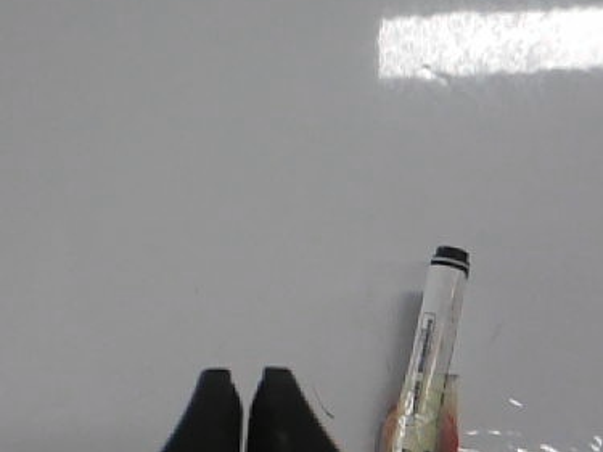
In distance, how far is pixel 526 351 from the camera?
0.346 meters

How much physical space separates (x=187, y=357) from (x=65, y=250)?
76 mm

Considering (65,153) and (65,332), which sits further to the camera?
(65,153)

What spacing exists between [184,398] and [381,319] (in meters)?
0.091

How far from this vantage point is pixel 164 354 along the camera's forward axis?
34.1 cm

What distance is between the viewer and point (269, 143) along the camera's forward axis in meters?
0.374

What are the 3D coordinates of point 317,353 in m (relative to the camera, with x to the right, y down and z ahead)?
(0.007, 0.054, 0.343)

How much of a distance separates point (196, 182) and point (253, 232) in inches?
1.43

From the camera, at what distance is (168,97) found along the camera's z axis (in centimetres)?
38.1

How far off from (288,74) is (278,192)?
6.2cm

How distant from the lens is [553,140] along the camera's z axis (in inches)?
14.86

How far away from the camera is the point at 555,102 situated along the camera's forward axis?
38.4cm

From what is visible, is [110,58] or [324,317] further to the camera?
[110,58]

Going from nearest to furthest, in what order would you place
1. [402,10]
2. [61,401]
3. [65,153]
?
[61,401]
[65,153]
[402,10]

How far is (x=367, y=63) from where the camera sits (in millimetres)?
389

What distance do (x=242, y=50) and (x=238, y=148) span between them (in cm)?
5.3

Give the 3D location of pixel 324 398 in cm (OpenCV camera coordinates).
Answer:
(0.9, 7.2, 33.7)

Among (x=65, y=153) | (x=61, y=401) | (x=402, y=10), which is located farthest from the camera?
(x=402, y=10)

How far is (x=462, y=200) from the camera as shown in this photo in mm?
366

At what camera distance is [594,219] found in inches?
14.38

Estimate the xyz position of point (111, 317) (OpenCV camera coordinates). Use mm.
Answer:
(-84, 40, 346)

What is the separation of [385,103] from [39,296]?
184 millimetres

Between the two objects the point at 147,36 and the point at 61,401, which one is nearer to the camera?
the point at 61,401
